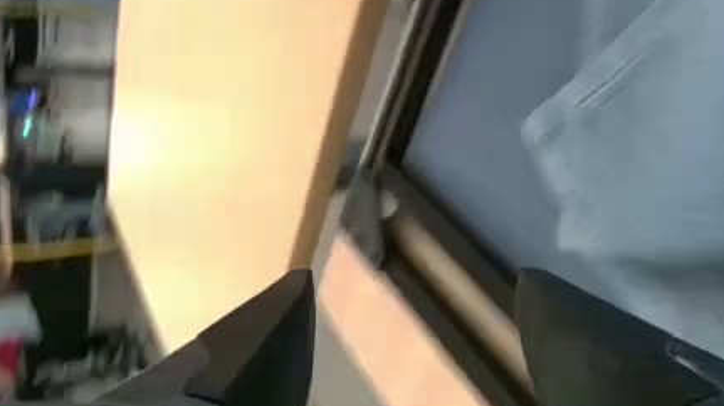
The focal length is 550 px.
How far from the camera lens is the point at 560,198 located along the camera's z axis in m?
0.31

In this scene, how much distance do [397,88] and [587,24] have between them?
0.453 ft

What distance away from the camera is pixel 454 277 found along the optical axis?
1.242ft

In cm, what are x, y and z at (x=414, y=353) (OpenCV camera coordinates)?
(4.1, 11.8, 42.6)

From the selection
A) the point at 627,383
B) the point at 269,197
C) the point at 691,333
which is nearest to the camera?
the point at 627,383

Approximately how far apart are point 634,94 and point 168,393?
0.27m

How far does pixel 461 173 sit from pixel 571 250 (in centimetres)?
9.5

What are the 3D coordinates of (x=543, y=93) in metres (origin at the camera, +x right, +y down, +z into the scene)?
(0.105, -0.064, 0.314)

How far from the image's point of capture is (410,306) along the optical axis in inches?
16.39

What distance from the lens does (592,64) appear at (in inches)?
11.27

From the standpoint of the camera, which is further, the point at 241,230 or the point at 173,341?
the point at 173,341

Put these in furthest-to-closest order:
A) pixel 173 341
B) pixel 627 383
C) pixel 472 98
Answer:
pixel 173 341 > pixel 472 98 > pixel 627 383

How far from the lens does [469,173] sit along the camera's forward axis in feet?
1.20

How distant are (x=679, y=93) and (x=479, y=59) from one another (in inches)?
5.01

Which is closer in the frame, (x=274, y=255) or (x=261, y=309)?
(x=261, y=309)

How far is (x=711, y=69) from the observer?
9.42 inches

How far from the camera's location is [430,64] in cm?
37.2

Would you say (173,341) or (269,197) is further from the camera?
(173,341)

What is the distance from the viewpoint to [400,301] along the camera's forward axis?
1.401 feet

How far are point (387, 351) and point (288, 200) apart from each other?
166 millimetres

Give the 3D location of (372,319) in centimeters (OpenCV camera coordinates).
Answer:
(0.8, 10.1, 46.9)

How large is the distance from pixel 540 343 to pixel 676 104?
210mm

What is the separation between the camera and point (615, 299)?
0.29 meters
